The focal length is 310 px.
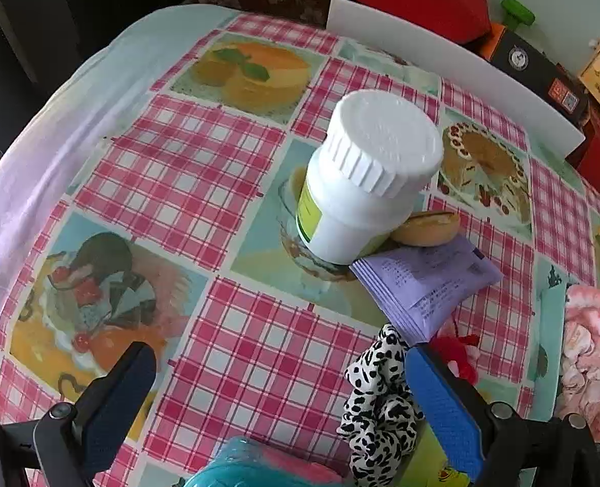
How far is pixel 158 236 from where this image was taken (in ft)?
0.628

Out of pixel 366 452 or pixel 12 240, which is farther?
pixel 12 240

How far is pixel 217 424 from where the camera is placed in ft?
0.515

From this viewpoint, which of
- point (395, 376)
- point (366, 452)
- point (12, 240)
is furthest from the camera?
point (12, 240)

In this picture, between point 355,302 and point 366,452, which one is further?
point 355,302

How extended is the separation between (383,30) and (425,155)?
322mm

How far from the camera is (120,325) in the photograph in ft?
0.538

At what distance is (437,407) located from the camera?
0.273 feet

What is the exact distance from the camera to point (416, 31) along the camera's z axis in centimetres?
31.0

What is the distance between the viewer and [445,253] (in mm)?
202

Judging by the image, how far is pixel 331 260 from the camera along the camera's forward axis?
0.191 m

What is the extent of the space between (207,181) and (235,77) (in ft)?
0.388

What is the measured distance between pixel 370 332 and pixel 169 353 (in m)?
0.126

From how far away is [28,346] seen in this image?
142 mm

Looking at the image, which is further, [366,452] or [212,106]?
[212,106]

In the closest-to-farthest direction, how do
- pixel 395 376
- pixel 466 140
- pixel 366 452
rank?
1. pixel 366 452
2. pixel 395 376
3. pixel 466 140

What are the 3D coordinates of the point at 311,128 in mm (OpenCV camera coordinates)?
(10, -94, 244)

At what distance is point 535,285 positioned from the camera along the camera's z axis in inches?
8.76

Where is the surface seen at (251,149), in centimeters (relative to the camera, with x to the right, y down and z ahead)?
(-3.6, -7.2, 22.8)

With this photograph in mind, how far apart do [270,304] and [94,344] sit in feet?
0.379

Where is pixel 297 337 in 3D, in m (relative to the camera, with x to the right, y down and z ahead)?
(-0.001, 0.057, 0.182)

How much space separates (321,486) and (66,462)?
89mm

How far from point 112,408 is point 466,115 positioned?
36.9 centimetres
